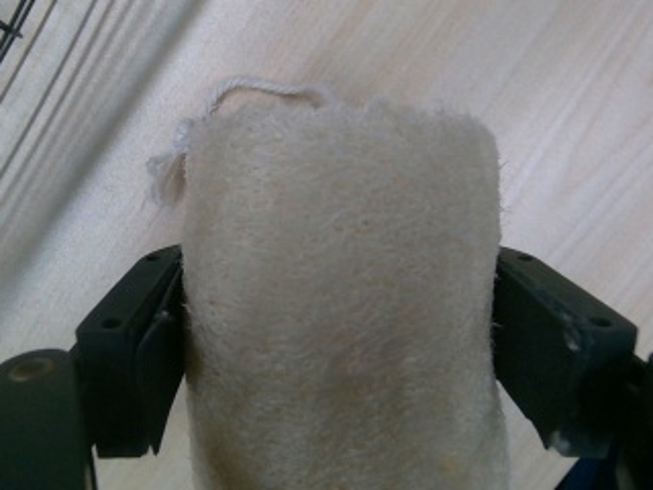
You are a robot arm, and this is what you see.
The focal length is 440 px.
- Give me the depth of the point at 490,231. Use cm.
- ~8.1cm
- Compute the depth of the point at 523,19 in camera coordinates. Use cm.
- ~12.5cm
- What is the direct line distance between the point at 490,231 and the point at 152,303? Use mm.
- ~60mm
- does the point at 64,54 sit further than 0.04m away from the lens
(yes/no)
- yes
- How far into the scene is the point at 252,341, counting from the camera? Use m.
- ~0.072m
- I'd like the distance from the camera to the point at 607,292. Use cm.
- ~15.3cm
